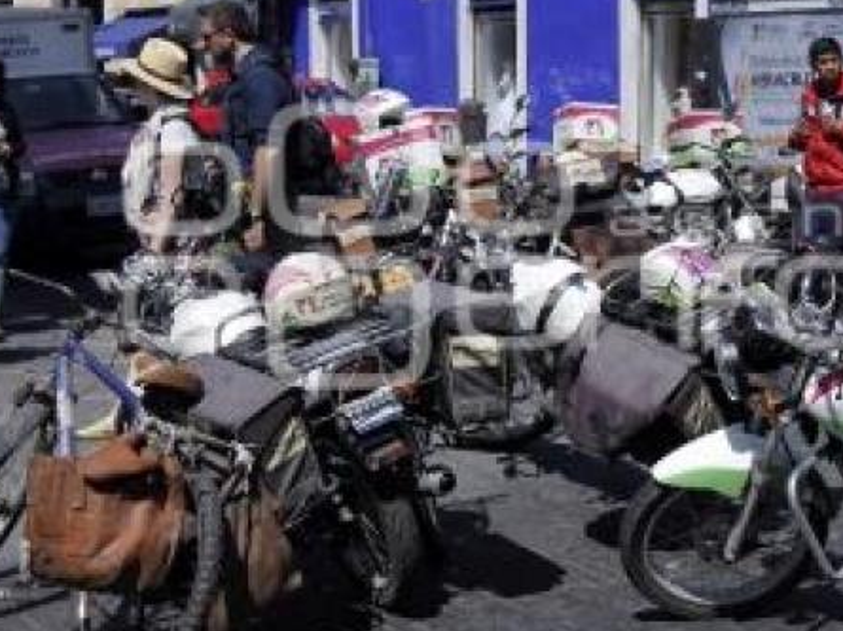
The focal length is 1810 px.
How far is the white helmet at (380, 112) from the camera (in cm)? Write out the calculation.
Edges: (355, 107), (412, 107)
Actual size ≈ 37.9 cm
Apparent size = 412 - 355 = 57 px
Depth = focal length × actual size / apparent size = 1810 × 37.9 / 57 = 1203.5 cm
